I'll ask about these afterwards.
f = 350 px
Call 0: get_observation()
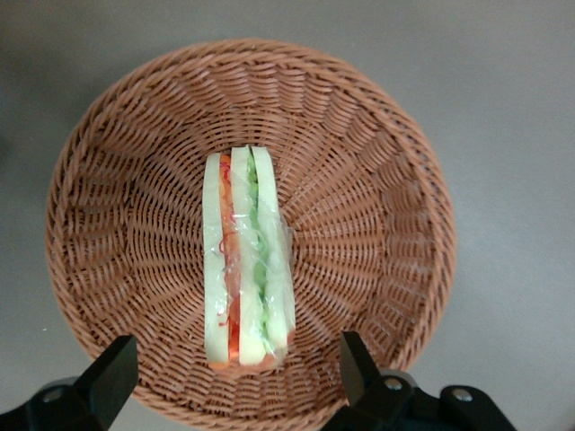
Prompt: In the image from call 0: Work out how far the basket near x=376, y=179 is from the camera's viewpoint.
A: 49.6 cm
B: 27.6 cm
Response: B

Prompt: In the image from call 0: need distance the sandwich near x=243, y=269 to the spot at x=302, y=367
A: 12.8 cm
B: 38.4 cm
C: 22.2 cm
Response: A

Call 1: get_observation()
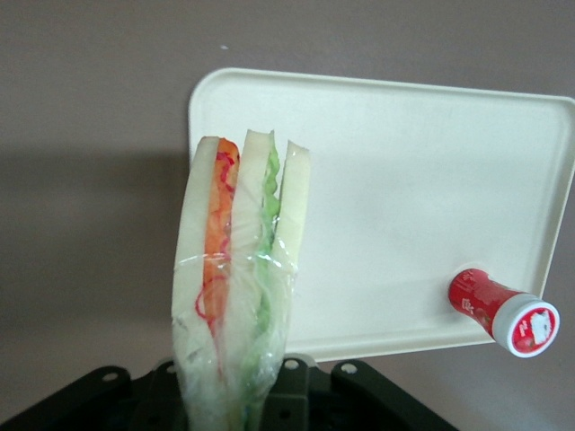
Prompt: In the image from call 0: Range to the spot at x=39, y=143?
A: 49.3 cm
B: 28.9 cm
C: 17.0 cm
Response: B

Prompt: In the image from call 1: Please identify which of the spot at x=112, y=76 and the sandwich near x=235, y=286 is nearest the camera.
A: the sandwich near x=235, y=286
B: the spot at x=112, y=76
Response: A

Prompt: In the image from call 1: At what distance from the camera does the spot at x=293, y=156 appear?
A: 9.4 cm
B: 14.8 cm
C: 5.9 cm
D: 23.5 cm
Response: B

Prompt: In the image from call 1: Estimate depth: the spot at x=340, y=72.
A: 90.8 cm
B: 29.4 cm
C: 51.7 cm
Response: B

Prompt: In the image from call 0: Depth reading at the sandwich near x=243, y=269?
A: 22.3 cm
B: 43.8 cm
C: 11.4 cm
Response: A

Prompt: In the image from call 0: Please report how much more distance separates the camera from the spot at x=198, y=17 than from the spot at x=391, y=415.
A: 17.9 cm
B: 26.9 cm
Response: A

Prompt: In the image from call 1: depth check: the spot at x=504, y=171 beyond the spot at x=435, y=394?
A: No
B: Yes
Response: A

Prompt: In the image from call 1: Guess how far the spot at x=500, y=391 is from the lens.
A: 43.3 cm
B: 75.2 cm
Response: A

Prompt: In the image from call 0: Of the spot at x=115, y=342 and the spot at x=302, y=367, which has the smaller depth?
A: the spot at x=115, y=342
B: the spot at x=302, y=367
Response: A

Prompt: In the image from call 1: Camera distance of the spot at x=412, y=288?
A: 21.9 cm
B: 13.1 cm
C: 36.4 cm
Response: C

